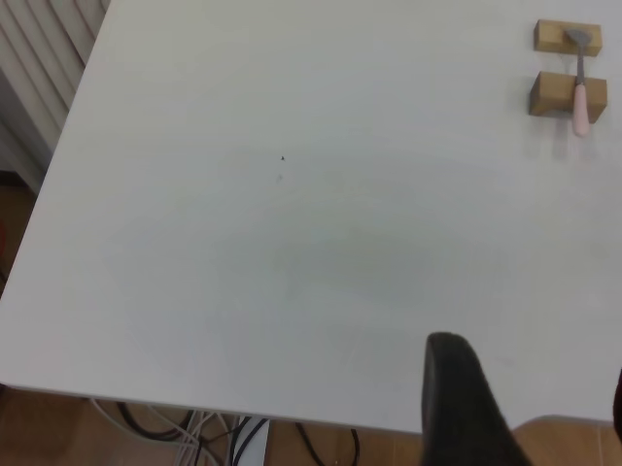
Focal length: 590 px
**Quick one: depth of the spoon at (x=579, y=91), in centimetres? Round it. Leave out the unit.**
54

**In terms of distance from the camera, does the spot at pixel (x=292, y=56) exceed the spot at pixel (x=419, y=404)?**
yes

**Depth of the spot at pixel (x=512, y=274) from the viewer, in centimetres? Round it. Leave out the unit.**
50

